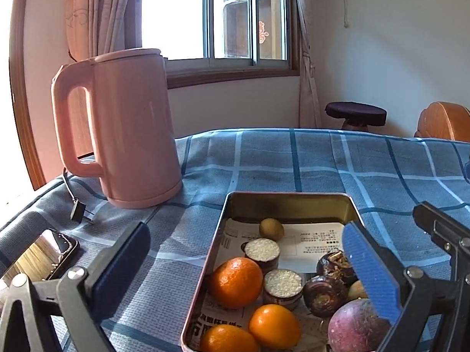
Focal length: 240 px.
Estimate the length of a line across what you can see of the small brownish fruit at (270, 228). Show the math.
Real span: about 3.0 cm
Opposite edges: (259, 225), (284, 233)
Span in pixels = sqrt((284 - 259)^2 + (233 - 225)^2) = 26 px
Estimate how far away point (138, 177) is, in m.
0.314
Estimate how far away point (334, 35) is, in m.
2.199
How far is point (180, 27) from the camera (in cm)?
120.9
